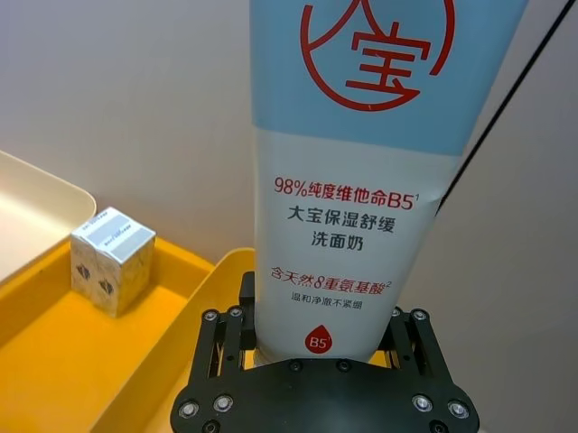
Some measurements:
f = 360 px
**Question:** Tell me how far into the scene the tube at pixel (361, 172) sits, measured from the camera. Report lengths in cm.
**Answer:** About 8.6 centimeters

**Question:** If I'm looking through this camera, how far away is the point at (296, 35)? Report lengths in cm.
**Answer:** About 7.2 centimeters

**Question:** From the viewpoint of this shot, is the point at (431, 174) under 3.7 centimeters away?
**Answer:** No

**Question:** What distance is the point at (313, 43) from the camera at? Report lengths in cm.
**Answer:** About 7.2 centimeters

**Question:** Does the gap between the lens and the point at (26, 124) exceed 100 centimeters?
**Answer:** No

